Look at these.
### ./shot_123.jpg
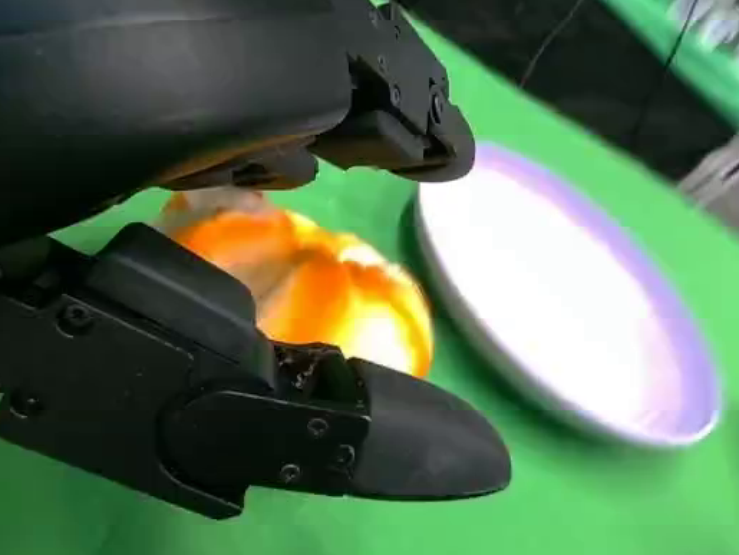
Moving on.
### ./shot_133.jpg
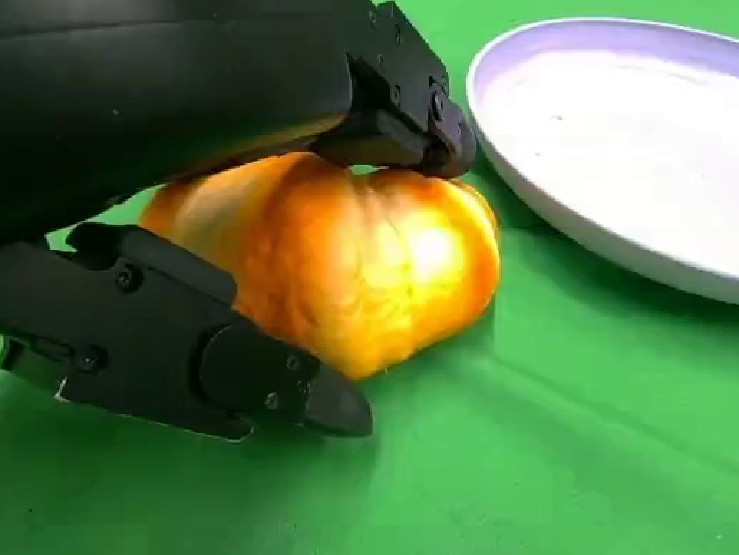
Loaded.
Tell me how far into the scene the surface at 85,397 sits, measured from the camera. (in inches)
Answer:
3.1
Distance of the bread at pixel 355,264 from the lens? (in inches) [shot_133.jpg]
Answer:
5.1
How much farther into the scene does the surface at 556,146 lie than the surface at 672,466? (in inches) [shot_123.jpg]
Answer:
8.5
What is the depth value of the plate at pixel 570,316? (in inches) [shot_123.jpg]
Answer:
12.5
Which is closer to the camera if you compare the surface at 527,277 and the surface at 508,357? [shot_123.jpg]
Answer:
surface at 508,357
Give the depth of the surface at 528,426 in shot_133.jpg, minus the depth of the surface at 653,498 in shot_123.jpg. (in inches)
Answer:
-4.2
